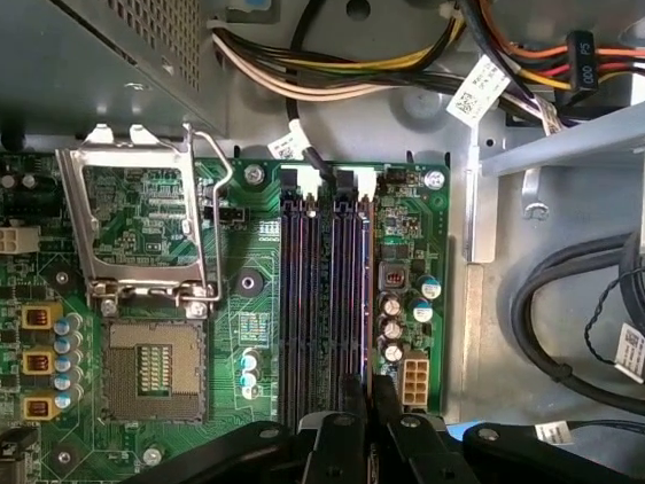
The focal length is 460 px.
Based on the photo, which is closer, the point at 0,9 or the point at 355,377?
the point at 0,9

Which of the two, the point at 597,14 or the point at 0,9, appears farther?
the point at 597,14

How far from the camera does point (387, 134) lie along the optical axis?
0.625 ft

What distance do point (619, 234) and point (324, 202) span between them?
133 millimetres

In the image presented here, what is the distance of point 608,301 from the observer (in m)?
0.198

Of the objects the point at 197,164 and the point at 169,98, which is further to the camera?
the point at 197,164

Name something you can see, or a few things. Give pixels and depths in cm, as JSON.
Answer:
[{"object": "ram", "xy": [367, 299], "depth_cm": 17.3}, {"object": "metal drive cage", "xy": [589, 139], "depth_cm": 10.7}, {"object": "CPU socket", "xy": [150, 363], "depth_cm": 18.5}]

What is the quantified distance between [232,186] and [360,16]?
88mm

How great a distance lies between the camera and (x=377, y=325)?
0.178 meters

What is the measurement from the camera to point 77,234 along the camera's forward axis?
0.550 feet

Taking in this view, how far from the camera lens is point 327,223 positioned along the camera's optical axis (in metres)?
0.179

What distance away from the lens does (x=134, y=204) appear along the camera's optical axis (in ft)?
0.598

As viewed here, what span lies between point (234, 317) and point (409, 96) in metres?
0.117

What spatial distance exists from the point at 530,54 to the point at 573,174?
0.066 meters

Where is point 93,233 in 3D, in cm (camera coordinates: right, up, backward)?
(-8.5, 0.3, -17.1)

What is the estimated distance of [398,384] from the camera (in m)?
0.177

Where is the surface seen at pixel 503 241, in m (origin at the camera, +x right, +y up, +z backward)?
(0.080, 0.000, -0.198)

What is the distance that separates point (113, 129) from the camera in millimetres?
156
